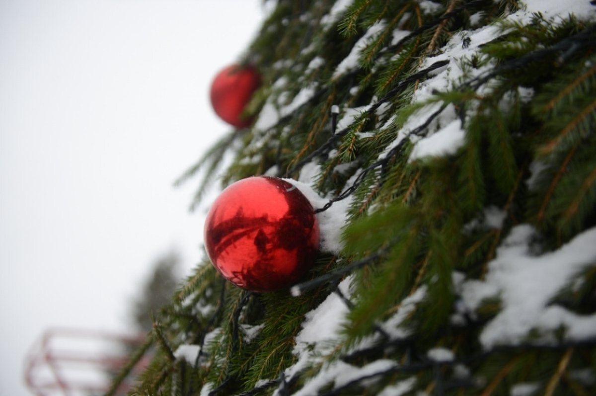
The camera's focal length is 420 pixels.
Q: If I'm looking through this camera, how far away is the large red ornament ball near (261, 234) (mm)? Leave out the unit.
A: 356
Q: Pick the farther one: the spot at (224, 225) or the spot at (188, 323).
A: spot at (188, 323)
Q: camera to the spot at (486, 333) distance pls
(in mm) Leave out the unit.
A: 263
Q: What's the distance to the spot at (533, 83) from the camera position (mm)? Leave out the unit.
A: 328
Q: What distance is there between the large red ornament ball near (261, 234) and the spot at (224, 225) (mm)? Leave out the unit.
A: 33
Q: If you measured straight from the spot at (533, 83) to the spot at (486, 333) with a ruler, what would you get (mm)? Leave out the unit.
A: 196
